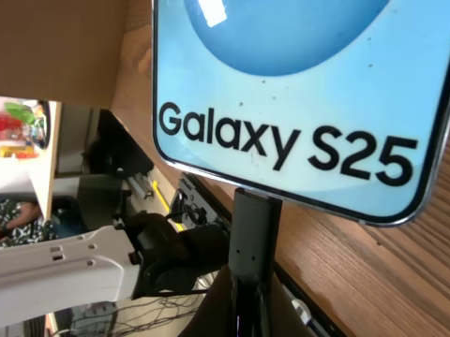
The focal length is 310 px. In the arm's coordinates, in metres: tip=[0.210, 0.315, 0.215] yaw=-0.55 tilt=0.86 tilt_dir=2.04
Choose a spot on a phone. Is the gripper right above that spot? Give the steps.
Phone: pixel (306, 84)
Spot straight below the gripper: (439, 206)
Error right in the image ≈ 0.033 m, after correcting for the viewing angle (in raw pixels, the point is left of the landing spot)
Error up in the image ≈ 0.052 m
Image right, in the arm's axes = (cos(yaw), sin(yaw)) = (cos(-0.55), sin(-0.55)) = (0.853, -0.523)
Image up, in the arm's axes = (-sin(yaw), cos(yaw)) = (0.523, 0.853)
Move = error right × image right + error up × image up = 0.033 × (0.853, -0.523) + 0.052 × (0.523, 0.853) = (0.055, 0.027) m
New position = tip + move = (0.210, 0.315) + (0.055, 0.027) = (0.265, 0.342) m
Length of the move = √(0.055² + 0.027²) = 0.061 m
Lined up (within 0.02 m)? 0.061 ≥ 0.02, so no
